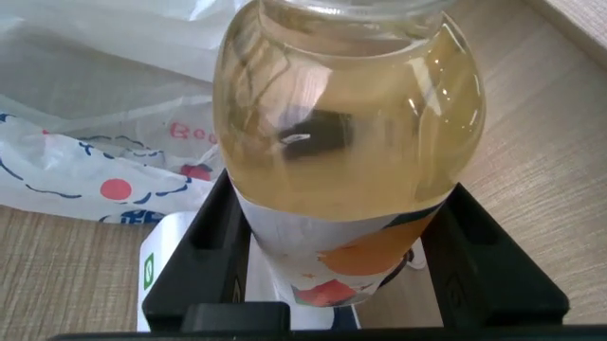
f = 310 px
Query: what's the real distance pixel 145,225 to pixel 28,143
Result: The direct distance between pixel 145,225 and pixel 28,143 works out to 3.5 inches.
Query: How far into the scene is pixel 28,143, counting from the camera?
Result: The depth of pixel 28,143 is 5.7 inches.
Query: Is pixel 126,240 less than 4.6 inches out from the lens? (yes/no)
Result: no
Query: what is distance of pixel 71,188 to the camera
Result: Measured from the camera, pixel 71,188 is 6.3 inches away.
